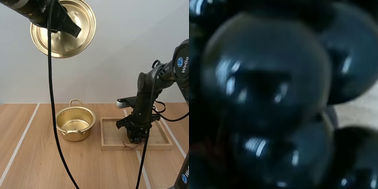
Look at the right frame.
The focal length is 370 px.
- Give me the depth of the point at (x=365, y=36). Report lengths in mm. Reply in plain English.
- Approximately 79 mm.
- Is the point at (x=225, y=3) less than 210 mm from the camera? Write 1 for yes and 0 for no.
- 1
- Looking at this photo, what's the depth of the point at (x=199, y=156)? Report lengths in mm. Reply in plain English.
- Roughly 77 mm.
